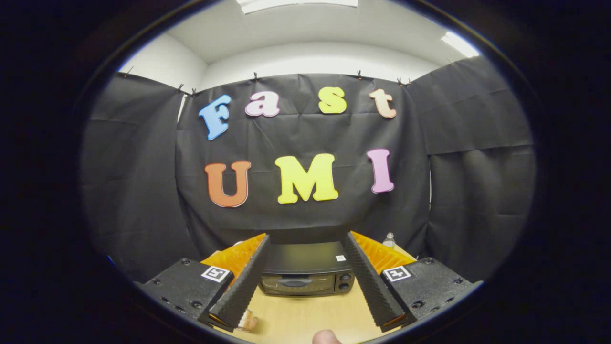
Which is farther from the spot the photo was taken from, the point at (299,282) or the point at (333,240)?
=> point at (333,240)
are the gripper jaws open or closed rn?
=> open
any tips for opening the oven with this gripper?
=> Grip the door handle at the front and pull it gently, keeping the jaws clear of the knobs on the right.
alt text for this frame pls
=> Fisheye view from a gripper facing a small black oven on a table, with colourful letters on a black curtain behind.
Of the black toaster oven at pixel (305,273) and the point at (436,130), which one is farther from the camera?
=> point at (436,130)
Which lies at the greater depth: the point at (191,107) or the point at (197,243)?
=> point at (191,107)
